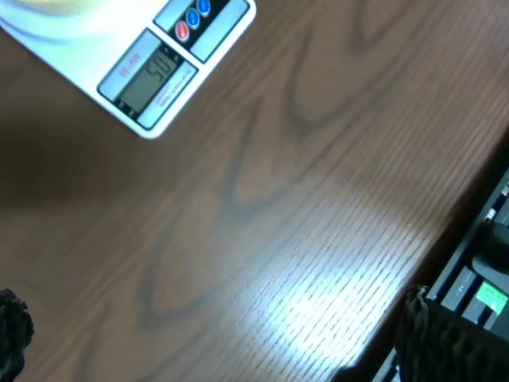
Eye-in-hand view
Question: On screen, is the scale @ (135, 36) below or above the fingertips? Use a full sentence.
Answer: In the photo, the scale @ (135, 36) is above the fingertips.

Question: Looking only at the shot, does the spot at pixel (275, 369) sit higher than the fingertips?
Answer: No.

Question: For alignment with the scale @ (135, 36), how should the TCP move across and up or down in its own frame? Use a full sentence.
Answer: In the tool frame, pointing the fingers straight at the scale @ (135, 36) calls for a shift of 7 cm to the left and 4 cm up.

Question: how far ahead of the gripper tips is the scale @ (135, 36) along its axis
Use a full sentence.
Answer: The scale @ (135, 36) lies ahead of the gripper tips, along the gripper axis, by 27 cm.

